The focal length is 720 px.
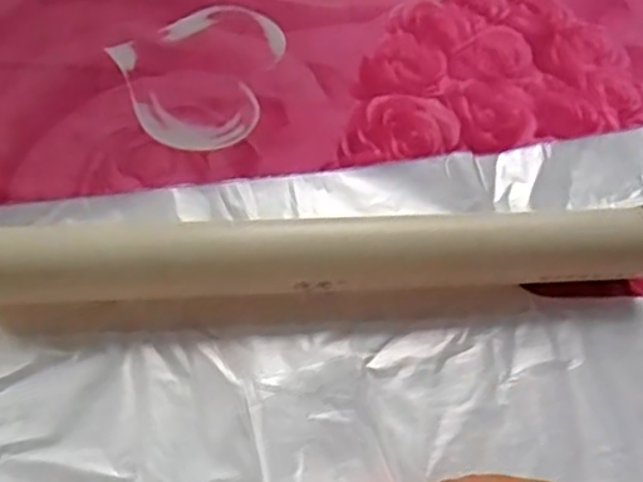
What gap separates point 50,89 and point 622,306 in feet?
1.196

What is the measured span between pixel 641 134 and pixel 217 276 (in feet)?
0.936

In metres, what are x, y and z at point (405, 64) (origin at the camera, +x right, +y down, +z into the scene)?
(0.057, -0.120, 0.488)

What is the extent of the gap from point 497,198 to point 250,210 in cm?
14.7

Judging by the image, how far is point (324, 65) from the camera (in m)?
0.479

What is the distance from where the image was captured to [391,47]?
0.495 metres

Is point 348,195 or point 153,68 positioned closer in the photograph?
point 348,195

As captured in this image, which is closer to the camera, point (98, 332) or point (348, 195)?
point (98, 332)

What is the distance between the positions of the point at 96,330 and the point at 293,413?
0.111m

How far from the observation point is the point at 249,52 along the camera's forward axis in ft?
1.585

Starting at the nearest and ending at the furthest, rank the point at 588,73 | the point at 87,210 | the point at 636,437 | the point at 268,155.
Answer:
the point at 636,437 → the point at 87,210 → the point at 268,155 → the point at 588,73

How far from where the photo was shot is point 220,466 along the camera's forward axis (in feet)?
1.102

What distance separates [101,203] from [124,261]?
0.070m

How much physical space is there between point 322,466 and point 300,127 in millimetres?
212

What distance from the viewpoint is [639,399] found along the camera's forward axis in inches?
14.49

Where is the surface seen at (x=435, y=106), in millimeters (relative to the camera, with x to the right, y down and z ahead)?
(73, -87, 466)

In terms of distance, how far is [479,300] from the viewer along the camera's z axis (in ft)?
1.291

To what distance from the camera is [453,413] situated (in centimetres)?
36.0

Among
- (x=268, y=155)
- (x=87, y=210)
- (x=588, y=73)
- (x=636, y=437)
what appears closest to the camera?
(x=636, y=437)

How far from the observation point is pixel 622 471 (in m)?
0.349

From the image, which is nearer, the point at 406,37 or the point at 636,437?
the point at 636,437

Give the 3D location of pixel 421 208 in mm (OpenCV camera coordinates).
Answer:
(58, -19, 417)

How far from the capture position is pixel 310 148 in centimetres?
44.0
